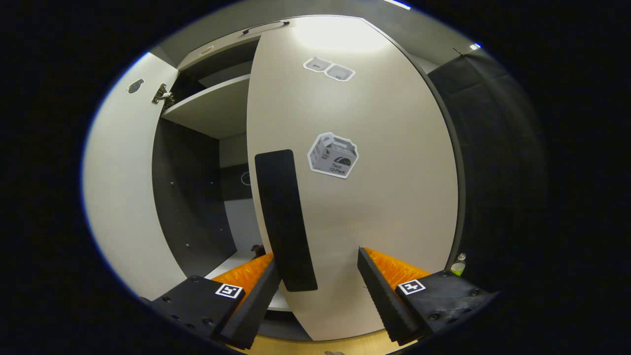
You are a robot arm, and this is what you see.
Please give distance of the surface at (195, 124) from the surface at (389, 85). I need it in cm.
42.2 cm

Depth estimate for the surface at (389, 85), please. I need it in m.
0.150 m

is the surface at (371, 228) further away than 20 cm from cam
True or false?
False

